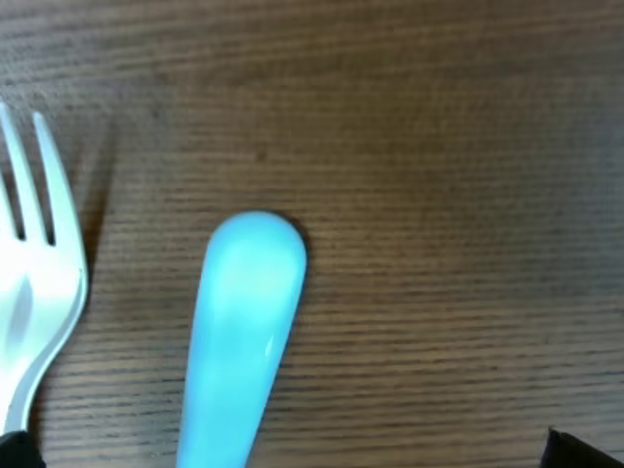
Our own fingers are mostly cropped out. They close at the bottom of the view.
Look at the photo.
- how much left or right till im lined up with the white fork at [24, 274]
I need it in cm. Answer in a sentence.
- Seen from the wrist camera, the white fork at [24, 274] is offset from the fingertips by 6.0 cm to the left.
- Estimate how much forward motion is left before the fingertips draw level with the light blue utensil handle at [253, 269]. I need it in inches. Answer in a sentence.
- The approach-axis offset between the TCP and the light blue utensil handle at [253, 269] is 1.4 in.
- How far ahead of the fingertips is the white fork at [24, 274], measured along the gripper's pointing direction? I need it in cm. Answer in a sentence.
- To be level with the white fork at [24, 274], the gripper must still advance 3.6 cm.
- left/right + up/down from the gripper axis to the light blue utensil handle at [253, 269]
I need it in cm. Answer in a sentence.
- Aligning the claw with the light blue utensil handle at [253, 269] in the gripper frame takes 0.8 cm to the left and 2.2 cm up.
